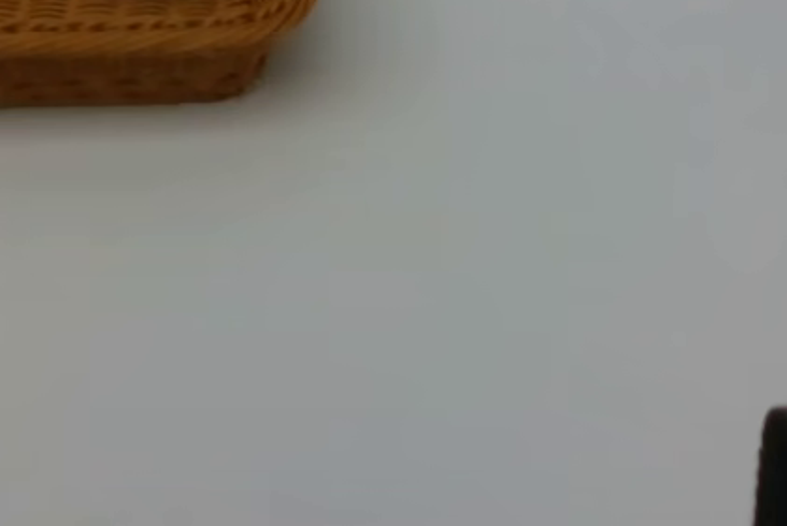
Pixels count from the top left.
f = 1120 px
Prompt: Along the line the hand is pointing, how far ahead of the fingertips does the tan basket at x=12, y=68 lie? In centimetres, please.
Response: approx. 39.7 cm

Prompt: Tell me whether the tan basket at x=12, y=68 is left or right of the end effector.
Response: left

